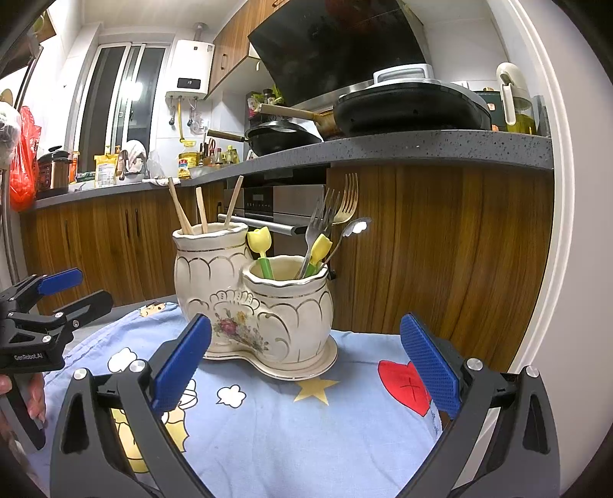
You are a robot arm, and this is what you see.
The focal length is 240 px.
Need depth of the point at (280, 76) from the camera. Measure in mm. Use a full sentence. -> The distance between the camera and the point at (280, 76) comes out to 1106 millimetres.
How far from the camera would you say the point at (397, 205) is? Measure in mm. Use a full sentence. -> Along the camera's viewing axis, the point at (397, 205) is 373 millimetres out.
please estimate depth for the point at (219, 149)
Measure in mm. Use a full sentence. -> The range from the camera to the point at (219, 149) is 1489 millimetres.
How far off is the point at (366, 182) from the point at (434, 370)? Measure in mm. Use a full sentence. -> Measured in 3D, the distance from the point at (434, 370) to the point at (366, 182) is 389 millimetres.
